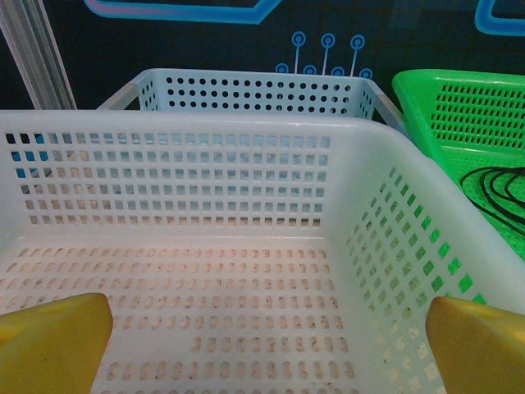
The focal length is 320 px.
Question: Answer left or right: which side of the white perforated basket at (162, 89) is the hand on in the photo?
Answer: right

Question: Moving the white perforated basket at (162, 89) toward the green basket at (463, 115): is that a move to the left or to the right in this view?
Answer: right

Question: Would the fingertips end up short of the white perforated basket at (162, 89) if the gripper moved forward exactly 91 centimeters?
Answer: no

